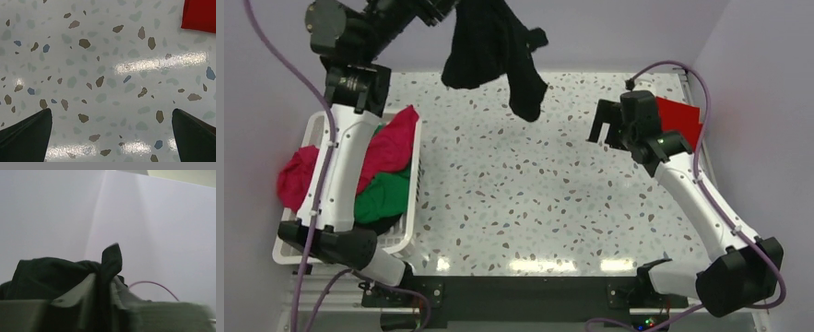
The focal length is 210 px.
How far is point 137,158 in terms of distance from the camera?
33.7cm

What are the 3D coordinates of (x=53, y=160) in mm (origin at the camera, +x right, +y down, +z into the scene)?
(-97, 141, 366)

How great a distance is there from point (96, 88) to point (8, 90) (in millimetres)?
167

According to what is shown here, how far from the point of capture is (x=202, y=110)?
1.049ft

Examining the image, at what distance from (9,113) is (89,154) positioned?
166mm

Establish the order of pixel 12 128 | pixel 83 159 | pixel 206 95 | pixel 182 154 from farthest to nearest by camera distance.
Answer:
1. pixel 83 159
2. pixel 206 95
3. pixel 182 154
4. pixel 12 128

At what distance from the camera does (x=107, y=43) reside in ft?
1.16

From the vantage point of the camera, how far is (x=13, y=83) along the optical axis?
15.12 inches

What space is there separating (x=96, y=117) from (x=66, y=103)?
2.26 inches

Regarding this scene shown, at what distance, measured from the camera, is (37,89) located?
1.229 feet

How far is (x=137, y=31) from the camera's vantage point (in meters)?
0.34

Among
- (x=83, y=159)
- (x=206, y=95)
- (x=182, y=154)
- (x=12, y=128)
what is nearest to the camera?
(x=12, y=128)

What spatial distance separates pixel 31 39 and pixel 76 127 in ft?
0.58

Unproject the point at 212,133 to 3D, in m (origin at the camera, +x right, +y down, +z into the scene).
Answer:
(0.049, 0.025, 0.095)

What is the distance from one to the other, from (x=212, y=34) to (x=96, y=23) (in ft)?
0.61

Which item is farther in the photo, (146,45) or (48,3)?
(48,3)

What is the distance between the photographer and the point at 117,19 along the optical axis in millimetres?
350

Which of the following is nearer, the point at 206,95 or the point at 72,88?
the point at 206,95

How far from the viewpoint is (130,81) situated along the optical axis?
34.3 centimetres

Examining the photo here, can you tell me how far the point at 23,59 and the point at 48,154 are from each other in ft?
0.58

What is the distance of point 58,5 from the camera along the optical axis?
0.37 metres

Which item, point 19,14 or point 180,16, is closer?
point 180,16

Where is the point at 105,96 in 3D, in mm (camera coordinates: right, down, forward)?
(-4, 26, 350)
